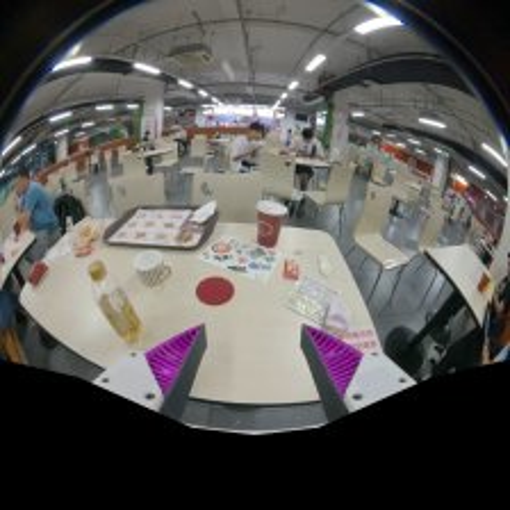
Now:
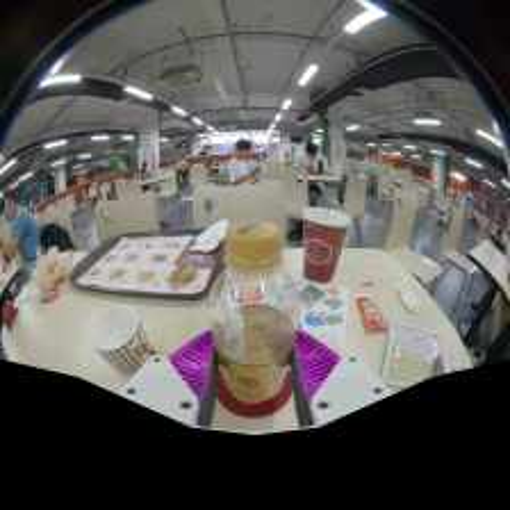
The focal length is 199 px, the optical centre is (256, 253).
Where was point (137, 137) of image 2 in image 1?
[142, 106]
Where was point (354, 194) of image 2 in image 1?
[338, 182]
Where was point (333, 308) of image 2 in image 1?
[267, 261]
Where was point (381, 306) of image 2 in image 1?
[301, 266]
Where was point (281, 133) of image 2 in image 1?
[286, 109]
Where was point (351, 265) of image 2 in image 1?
[292, 239]
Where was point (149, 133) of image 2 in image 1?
[153, 103]
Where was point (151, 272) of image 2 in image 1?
[164, 234]
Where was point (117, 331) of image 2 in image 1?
[148, 264]
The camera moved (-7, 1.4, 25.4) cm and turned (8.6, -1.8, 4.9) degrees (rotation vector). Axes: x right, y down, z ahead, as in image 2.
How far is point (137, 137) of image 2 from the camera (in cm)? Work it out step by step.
In image 1: (142, 106)
Lens distortion: too large to triangulate
Estimated depth: about 493.1 cm
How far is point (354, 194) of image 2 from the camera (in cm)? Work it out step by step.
In image 1: (338, 182)
Lens distortion: too large to triangulate
Estimated depth: about 161.5 cm
